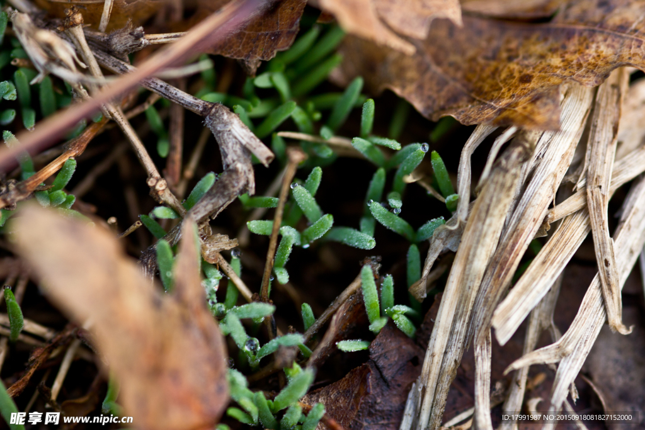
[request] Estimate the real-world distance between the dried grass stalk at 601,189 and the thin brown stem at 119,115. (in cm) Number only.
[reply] 8.5
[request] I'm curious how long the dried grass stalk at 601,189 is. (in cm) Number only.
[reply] 4.5
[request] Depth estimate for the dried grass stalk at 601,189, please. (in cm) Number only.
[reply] 9.4
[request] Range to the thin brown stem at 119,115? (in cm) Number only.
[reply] 9.5
